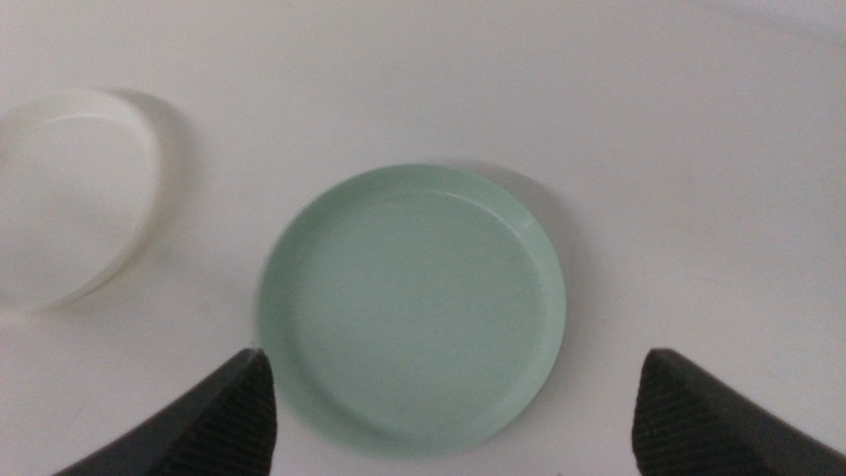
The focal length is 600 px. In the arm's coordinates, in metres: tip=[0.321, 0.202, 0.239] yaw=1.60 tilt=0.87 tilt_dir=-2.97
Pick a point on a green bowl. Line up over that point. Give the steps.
Green bowl: pixel (413, 317)
Going straight down, the gripper lands: below the picture
Offset right in the picture ≈ -0.052 m
Offset up in the picture ≈ 0.106 m
Picture right, in the arm's axes = (cos(yaw), sin(yaw)) = (cos(1.60), sin(1.60)) = (-0.029, 1.000)
Picture up, in the arm's axes = (-sin(yaw), cos(yaw)) = (-1.000, -0.029)
Move = offset right × picture right + offset up × picture up = -0.052 × (-0.029, 1.000) + 0.106 × (-1.000, -0.029) = (-0.104, -0.055) m
Goal = tip + move = (0.321, 0.202) + (-0.104, -0.055) = (0.217, 0.147) m
Distance to move = √((-0.104)² + (-0.055)²) = 0.118 m
Already lined up (within 0.02 m)? 0.118 ≥ 0.02, so no
